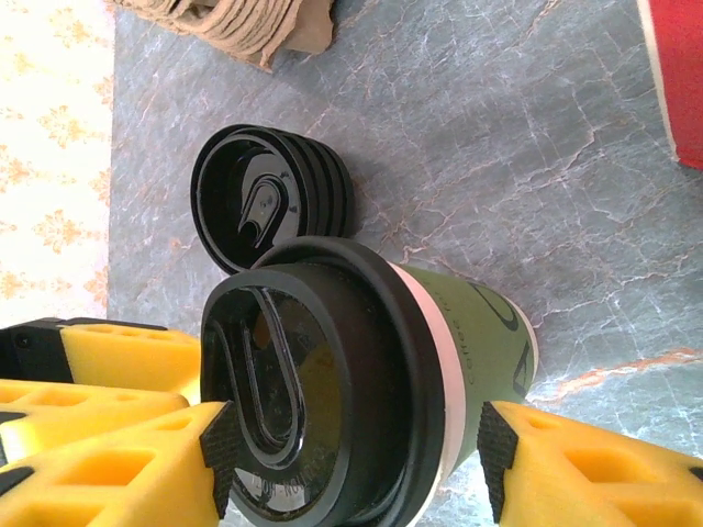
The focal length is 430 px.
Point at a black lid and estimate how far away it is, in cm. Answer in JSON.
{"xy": [265, 186], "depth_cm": 25.2}
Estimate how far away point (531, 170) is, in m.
0.199
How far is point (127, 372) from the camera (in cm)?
16.3
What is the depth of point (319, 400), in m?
0.114
